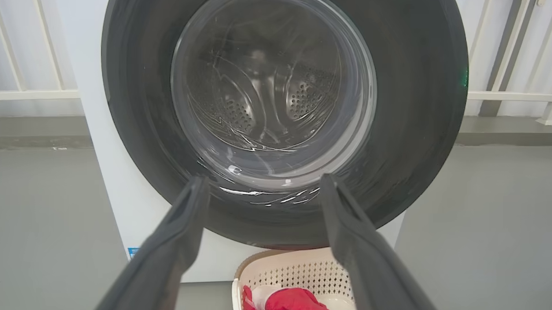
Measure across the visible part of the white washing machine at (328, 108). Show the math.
True size ≈ 57.8 cm
Edges: (84, 108), (463, 108)
Apparent size = 463 - 84 = 379 px
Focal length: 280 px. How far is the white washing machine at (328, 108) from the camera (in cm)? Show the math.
Depth = focal length · true size / apparent size = 280 · 57.8 / 379 = 42.7 cm
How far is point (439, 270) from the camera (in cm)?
75.1
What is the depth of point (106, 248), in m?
0.711
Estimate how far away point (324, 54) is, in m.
0.462
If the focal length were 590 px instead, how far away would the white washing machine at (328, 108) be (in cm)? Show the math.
Depth = focal length · true size / apparent size = 590 · 57.8 / 379 = 90.0 cm
